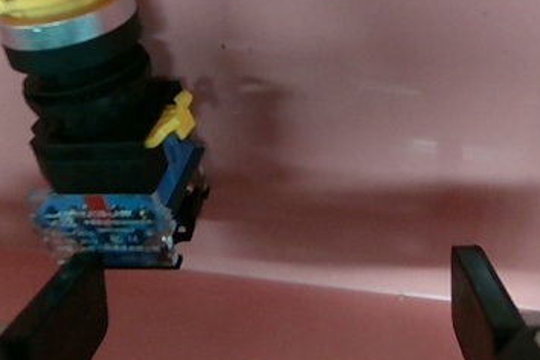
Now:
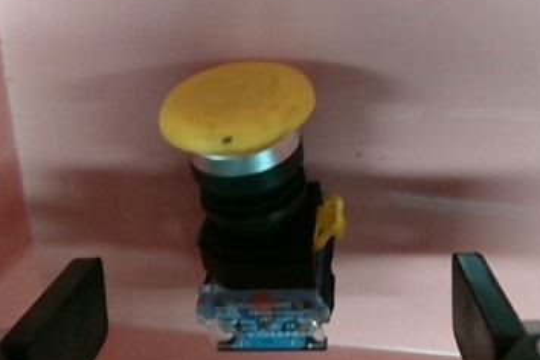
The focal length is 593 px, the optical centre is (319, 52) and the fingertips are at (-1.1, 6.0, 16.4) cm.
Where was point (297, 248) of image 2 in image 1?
[128, 144]
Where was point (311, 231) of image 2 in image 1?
[150, 126]
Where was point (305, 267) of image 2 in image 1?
[138, 167]
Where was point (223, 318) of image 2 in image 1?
[58, 227]
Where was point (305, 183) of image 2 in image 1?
[146, 73]
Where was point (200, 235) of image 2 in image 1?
[32, 133]
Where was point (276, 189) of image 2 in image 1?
[96, 71]
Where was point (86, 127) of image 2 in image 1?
out of view
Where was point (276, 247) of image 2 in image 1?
[105, 142]
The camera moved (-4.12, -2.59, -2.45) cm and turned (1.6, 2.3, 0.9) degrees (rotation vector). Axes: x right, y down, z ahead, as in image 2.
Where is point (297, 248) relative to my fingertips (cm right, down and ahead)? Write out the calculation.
In image 1: (128, 144)
Lens distortion: small
With the camera's turn undone = (128, 144) rotated by (-1.6, -2.3, -0.9) degrees = (102, 166)
Shift in x = 102 − 297 = -195 px
Pixels from centre = 102 − 319 = -217 px
Depth = (focal length × move right − pixels from centre × move ahead) / shift = (593 × (-4.12) − (-217) × (-2.45)) / (-195) = (-2443.16 − 531.65) / (-195) = -2974.81 / (-195) = 15.3 cm
Right of the camera = (x − centre x) × depth / focal length = (297 − 319) × 15.3 / 593 = -0.6 cm
Down from the camera = (y − centre y) × depth / focal length = (248 − 52) × 15.3 / 593 = 5.1 cm
Offset = (right, down, depth) − fingertips = (-0.6, 5.1, 15.3) − (-1.1, 6.0, 16.4) = (0.5, -0.9, -1.1) cm
Between the fingers? maybe
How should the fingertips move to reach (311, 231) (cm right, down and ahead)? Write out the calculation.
In image 1: (150, 126)
Lens distortion: small
With the camera's turn undone = (150, 126) rotated by (-1.6, -2.3, -0.9) degrees = (125, 147)
Shift in x = 125 − 311 = -186 px
Pixels from centre = 125 − 319 = -194 px
Depth = (focal length × move right − pixels from centre × move ahead) / shift = (593 × (-4.12) − (-194) × (-2.45)) / (-186) = (-2443.16 − 475.3) / (-186) = -2918.46 / (-186) = 15.7 cm
Right of the camera = (x − centre x) × depth / focal length = (311 − 319) × 15.7 / 593 = -0.2 cm
Down from the camera = (y − centre y) × depth / focal length = (231 − 52) × 15.7 / 593 = 4.7 cm
Offset = (right, down, depth) − fingertips = (-0.2, 4.7, 15.7) − (-1.1, 6.0, 16.4) = (0.9, -1.3, -0.7) cm
Between the fingers? maybe
